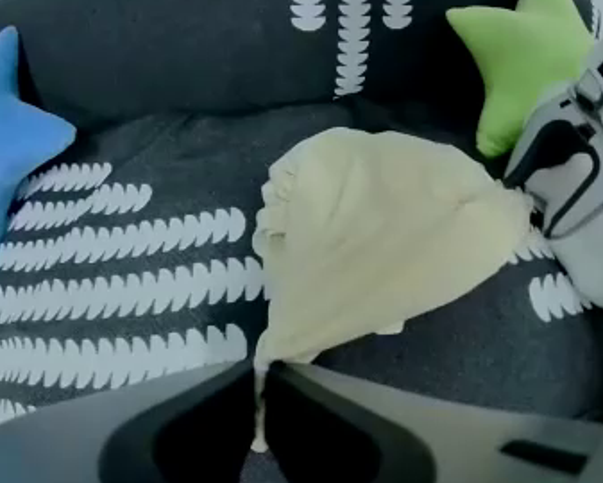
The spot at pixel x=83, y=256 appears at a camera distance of 0.231 meters.
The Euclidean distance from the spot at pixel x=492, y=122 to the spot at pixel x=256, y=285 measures 0.387 meters.
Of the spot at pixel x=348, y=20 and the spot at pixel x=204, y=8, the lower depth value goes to the spot at pixel x=204, y=8.
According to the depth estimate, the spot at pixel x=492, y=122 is 0.334 meters from the camera.
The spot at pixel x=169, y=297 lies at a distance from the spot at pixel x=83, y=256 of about 0.117 meters.
